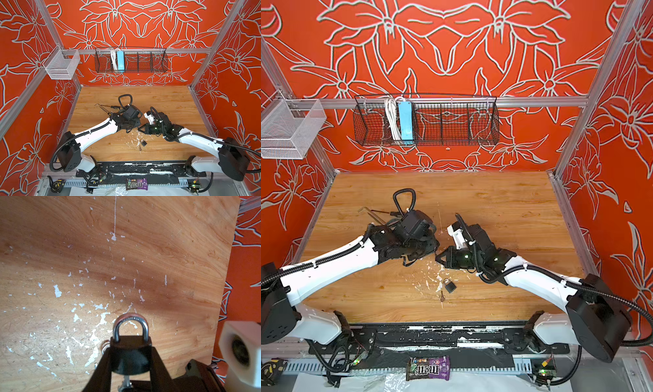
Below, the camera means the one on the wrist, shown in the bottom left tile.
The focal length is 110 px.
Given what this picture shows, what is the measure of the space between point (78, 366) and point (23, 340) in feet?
0.336

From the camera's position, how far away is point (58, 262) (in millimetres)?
179

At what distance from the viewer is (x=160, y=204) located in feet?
0.871

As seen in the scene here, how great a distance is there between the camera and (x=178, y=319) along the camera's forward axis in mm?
356

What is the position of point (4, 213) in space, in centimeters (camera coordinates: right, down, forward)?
(-16.9, -10.0, 14.2)

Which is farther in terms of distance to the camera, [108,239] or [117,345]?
[108,239]

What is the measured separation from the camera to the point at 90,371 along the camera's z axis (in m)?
0.231

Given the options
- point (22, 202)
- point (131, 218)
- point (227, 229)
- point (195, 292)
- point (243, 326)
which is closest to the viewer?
point (243, 326)

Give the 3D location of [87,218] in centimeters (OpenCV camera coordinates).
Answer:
(-7.6, -12.6, 19.1)

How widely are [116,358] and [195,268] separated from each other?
38.7 centimetres

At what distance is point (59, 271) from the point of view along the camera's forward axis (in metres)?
0.181

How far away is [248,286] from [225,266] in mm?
144

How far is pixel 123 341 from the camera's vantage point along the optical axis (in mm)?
88

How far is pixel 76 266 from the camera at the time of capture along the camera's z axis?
19.2 cm

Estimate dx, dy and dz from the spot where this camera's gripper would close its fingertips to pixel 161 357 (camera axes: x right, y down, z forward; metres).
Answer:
(0.096, 0.128, 0.242)

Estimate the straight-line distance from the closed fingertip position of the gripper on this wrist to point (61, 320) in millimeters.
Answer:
153

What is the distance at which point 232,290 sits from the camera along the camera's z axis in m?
0.537

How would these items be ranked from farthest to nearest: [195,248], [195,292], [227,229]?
[227,229], [195,292], [195,248]

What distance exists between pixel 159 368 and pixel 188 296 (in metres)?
0.347

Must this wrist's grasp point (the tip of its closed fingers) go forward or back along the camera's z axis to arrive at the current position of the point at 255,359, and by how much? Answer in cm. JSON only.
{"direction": "back", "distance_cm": 2.7}

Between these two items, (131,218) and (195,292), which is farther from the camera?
(195,292)

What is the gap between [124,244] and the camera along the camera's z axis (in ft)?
0.762

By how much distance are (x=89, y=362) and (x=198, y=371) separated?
0.195 metres

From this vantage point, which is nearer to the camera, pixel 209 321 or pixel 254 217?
pixel 209 321

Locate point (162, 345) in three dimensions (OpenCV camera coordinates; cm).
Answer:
(9.5, 14.2, 33.2)

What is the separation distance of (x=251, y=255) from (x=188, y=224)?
409 millimetres

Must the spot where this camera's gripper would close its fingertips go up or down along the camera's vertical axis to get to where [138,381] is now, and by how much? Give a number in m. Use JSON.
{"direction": "down", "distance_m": 0.035}
